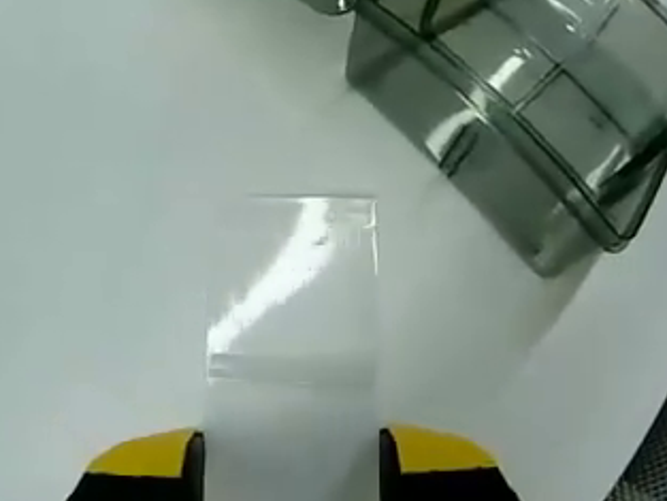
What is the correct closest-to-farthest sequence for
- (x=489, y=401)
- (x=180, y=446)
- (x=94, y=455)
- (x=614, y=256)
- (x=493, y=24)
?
1. (x=180, y=446)
2. (x=94, y=455)
3. (x=489, y=401)
4. (x=614, y=256)
5. (x=493, y=24)

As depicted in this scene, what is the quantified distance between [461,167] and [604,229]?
0.06 metres

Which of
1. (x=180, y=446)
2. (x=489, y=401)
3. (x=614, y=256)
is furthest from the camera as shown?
(x=614, y=256)

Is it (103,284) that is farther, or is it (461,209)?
(461,209)

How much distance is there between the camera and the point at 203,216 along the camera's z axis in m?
0.14

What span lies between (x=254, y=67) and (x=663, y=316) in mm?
203

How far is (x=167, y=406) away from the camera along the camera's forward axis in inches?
4.80

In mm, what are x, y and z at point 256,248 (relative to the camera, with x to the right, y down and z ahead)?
(-24, -1, 141)

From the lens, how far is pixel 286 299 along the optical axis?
5.41 inches

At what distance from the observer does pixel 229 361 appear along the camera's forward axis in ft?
0.42

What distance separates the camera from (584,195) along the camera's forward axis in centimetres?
10.8

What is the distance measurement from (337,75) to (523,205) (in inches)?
3.42

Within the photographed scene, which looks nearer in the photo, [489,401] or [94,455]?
[94,455]

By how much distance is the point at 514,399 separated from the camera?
13.7cm

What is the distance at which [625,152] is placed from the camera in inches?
6.99

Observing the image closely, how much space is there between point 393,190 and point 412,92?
3.5cm

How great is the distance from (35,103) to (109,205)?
0.212 ft

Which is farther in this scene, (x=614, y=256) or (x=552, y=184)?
(x=614, y=256)

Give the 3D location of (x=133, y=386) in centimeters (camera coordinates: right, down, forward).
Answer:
(-6.0, 4.2, 12.2)

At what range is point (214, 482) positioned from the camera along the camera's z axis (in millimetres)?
117

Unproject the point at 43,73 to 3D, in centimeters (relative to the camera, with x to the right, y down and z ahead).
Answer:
(-12.3, -7.6, 15.2)

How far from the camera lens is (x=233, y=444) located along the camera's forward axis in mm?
121

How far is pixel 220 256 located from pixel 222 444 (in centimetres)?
5.9
